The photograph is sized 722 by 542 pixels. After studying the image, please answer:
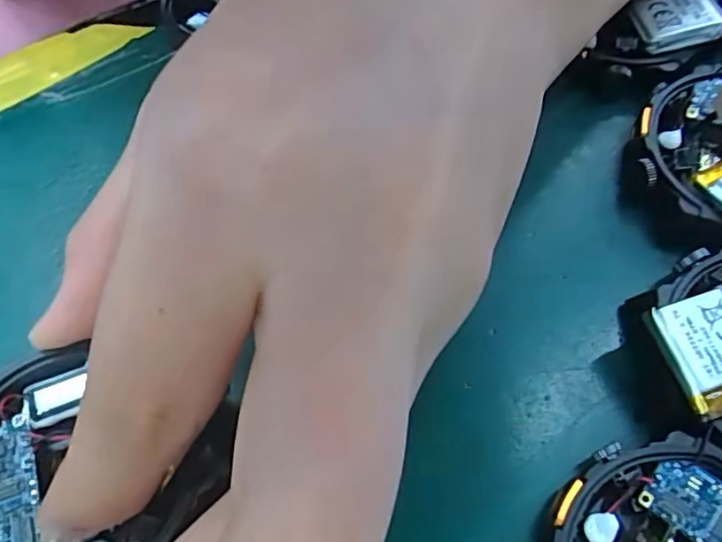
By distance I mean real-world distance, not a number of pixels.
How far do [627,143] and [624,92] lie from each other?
1.7 cm

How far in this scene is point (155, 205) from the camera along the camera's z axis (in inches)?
2.87

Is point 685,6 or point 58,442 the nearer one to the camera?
point 58,442

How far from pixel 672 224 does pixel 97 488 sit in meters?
0.131

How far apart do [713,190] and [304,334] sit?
112 mm

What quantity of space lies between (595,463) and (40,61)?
0.175m

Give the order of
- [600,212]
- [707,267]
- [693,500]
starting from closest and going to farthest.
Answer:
[693,500] < [707,267] < [600,212]

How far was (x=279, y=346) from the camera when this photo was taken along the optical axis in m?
0.073

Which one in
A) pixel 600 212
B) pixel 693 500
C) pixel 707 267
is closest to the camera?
pixel 693 500

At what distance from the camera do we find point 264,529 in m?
0.062

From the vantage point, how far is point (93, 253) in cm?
11.5

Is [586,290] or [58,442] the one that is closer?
[58,442]

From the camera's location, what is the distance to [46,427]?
0.119m

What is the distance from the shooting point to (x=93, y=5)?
302 mm

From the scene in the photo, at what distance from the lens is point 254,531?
0.063 metres

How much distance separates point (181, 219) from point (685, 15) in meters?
0.152

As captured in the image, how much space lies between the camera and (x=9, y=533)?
0.109 metres

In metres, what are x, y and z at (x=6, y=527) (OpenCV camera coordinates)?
(-0.064, 0.046, 0.109)

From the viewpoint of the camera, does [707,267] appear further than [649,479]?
Yes

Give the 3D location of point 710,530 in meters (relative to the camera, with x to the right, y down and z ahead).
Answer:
(0.064, 0.047, 0.106)

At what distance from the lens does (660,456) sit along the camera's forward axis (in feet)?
0.366

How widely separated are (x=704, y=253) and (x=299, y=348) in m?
0.105

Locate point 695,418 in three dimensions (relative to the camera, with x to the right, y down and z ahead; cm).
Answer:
(6.4, 2.8, 11.1)
